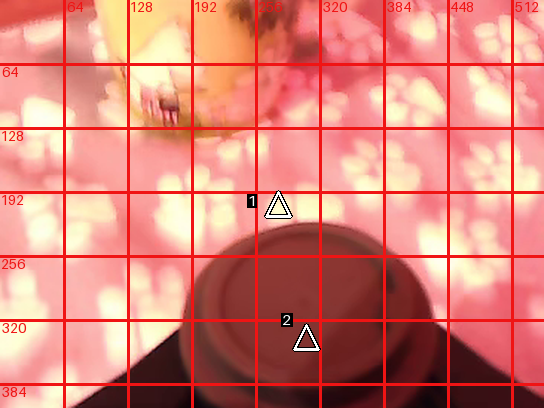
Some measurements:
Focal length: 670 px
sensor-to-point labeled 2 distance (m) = 0.09
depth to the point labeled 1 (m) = 0.25
